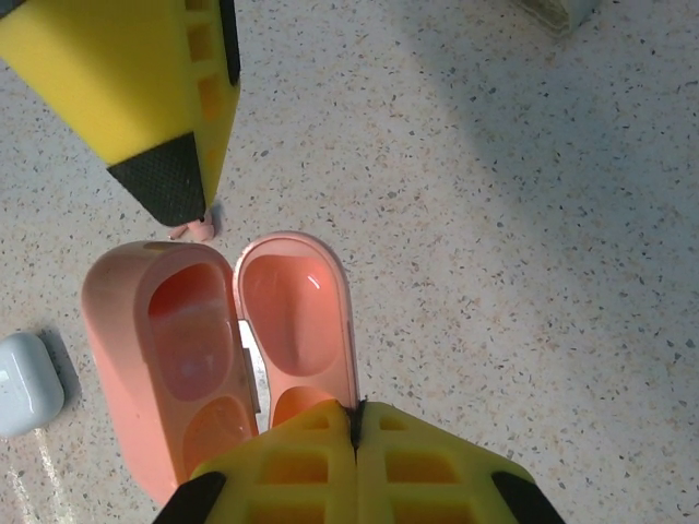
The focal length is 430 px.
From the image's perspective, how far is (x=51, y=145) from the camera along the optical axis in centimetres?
30.0

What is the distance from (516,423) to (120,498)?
23.5 cm

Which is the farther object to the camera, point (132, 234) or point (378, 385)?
point (132, 234)

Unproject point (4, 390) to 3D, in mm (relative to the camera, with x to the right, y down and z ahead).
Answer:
(-218, 78, 267)

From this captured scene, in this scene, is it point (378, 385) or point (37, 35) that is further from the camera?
point (378, 385)

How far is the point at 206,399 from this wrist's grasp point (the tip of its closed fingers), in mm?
35

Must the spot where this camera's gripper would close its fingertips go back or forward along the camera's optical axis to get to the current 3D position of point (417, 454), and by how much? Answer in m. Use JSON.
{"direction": "back", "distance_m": 0.024}

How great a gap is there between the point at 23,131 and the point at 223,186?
0.17m

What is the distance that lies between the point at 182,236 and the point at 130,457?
0.651ft

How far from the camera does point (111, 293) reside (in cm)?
8.2

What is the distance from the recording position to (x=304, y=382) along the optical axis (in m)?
0.09

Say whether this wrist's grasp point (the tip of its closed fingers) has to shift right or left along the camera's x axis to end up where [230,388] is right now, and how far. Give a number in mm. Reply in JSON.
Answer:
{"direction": "left", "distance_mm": 30}

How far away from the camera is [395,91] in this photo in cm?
25.9

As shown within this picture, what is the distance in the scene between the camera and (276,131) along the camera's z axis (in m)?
0.27

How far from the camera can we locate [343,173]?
0.845 ft

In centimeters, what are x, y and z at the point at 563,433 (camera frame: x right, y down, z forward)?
(10.9, 8.6, 21.8)

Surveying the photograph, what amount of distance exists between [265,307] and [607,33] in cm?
26.0

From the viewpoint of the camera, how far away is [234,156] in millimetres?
272

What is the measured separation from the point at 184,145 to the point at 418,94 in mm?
191

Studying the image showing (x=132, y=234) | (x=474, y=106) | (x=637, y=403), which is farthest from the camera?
(x=132, y=234)

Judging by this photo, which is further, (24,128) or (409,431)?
(24,128)

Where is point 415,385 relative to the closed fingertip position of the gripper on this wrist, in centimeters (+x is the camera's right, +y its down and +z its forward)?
(3.4, 3.1, 14.1)

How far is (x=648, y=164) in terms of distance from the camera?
0.745 ft

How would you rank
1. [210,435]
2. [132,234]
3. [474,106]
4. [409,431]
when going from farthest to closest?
1. [132,234]
2. [474,106]
3. [210,435]
4. [409,431]

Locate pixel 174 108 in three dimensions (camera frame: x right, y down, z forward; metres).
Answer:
(-0.039, -0.035, 0.095)

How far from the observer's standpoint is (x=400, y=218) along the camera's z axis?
0.25 metres

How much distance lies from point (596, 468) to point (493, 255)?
119mm
